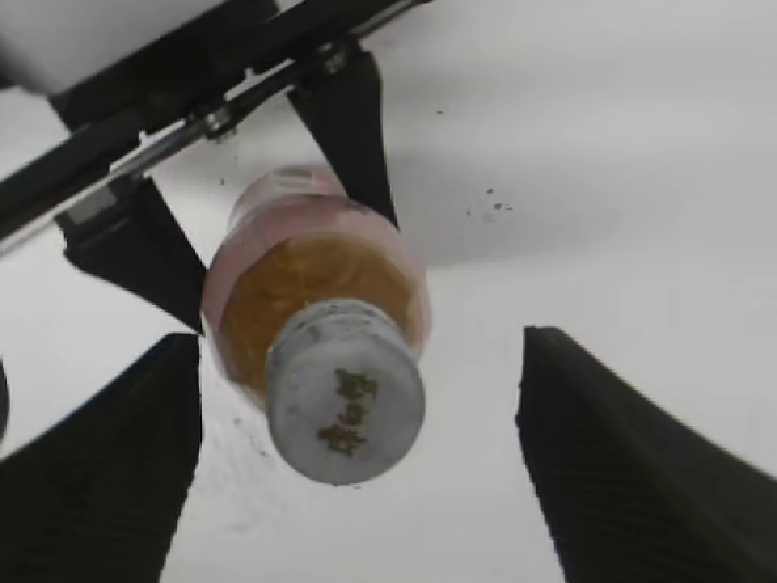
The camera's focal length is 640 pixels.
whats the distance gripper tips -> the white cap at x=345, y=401 approximately 0.6 cm
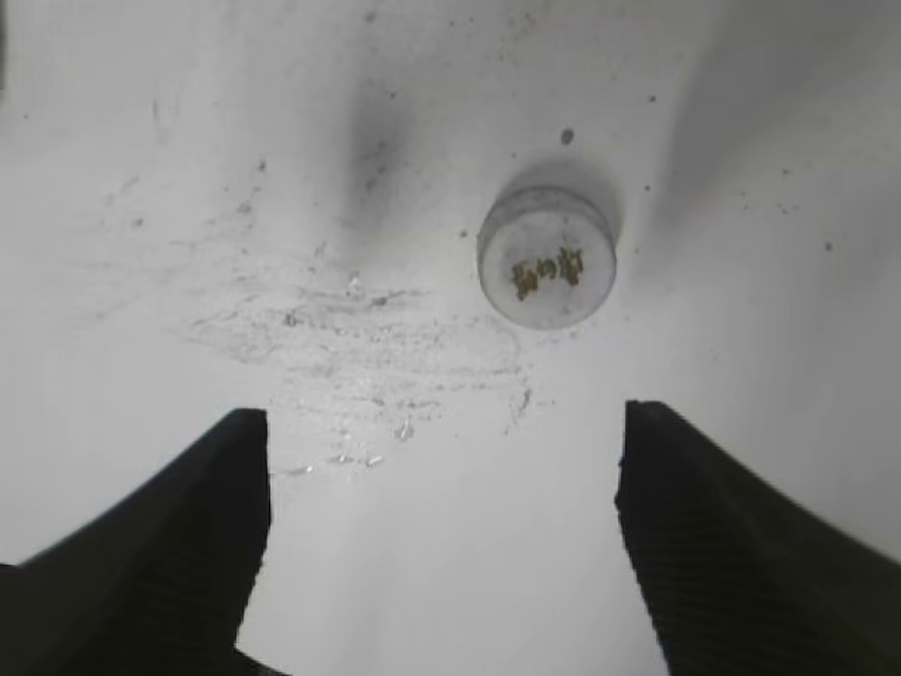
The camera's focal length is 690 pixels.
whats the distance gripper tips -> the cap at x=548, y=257 approximately 4.8 cm
